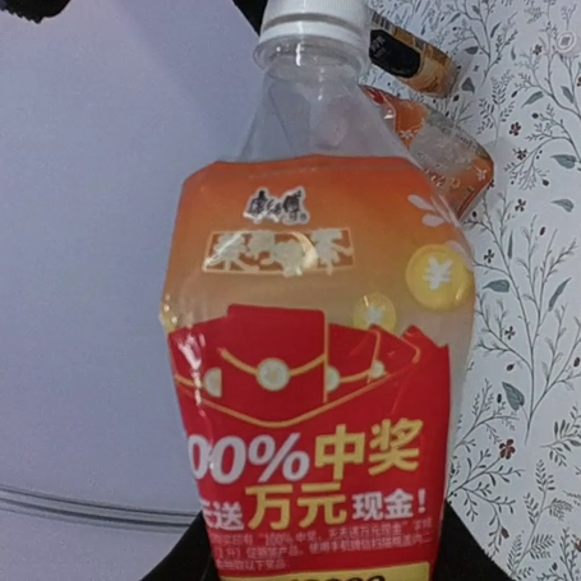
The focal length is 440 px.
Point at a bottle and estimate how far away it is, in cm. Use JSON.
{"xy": [318, 307], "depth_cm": 6.2}
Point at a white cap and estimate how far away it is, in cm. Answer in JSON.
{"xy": [312, 7], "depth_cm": 9.4}
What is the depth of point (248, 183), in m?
0.070
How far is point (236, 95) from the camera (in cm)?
75.7
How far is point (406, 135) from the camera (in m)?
0.382
